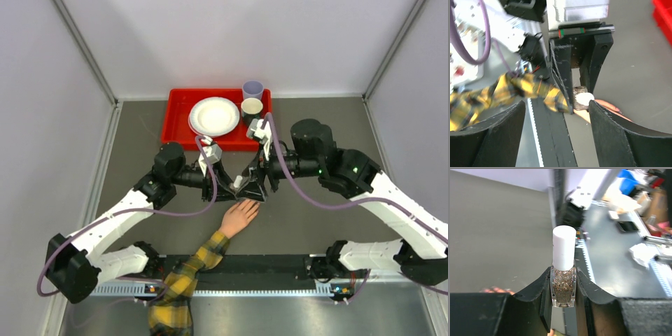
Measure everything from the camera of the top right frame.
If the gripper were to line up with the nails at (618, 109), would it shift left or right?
Pretty sure it's right.
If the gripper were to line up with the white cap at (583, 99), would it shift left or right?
Pretty sure it's right.
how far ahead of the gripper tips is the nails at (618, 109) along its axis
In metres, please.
Approximately 0.137 m.
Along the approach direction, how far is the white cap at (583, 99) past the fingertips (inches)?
I'd say 0.8 in.
